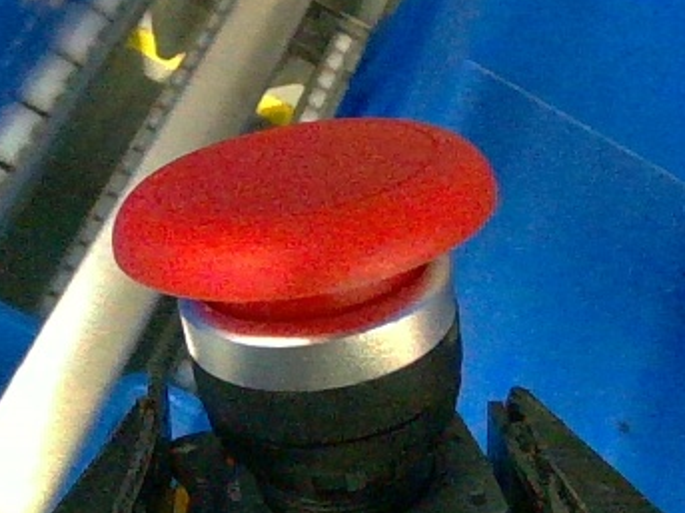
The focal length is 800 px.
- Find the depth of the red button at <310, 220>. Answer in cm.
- 7 cm
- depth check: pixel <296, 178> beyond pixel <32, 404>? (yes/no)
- no
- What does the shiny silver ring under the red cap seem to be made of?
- Metal, or metal-look plastic
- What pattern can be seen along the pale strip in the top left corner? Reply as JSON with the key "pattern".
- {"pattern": "a row of light segments separated by dark gaps"}
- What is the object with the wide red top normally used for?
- Pressing to control or stop a machine
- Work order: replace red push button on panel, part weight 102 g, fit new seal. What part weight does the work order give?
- 102 g
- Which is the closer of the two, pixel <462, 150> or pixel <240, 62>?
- pixel <462, 150>
